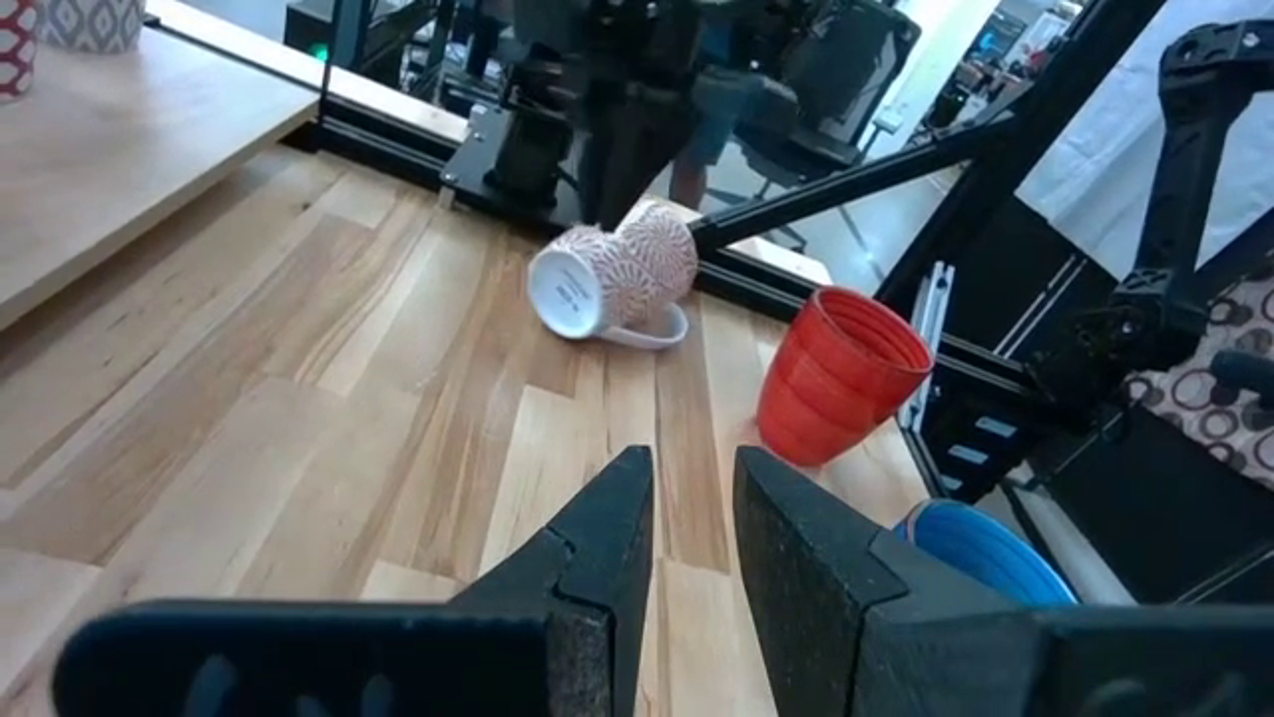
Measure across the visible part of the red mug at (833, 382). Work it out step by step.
Physical size ~ 8.2 cm
Opposite edges: (781, 343), (884, 420)
Size in pixels = sqrt((884 - 781)**2 + (420 - 343)**2) = 129 px
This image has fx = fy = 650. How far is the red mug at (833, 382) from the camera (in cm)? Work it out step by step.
Depth = focal length * physical size / size in pixels = 650 * 8.2 / 129 = 41.3 cm
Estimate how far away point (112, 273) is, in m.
0.337
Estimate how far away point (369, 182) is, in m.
0.510
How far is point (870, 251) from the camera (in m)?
3.600
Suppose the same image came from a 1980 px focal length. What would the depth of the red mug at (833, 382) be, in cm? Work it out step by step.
Depth = focal length * physical size / size in pixels = 1980 * 8.2 / 129 = 125.9 cm
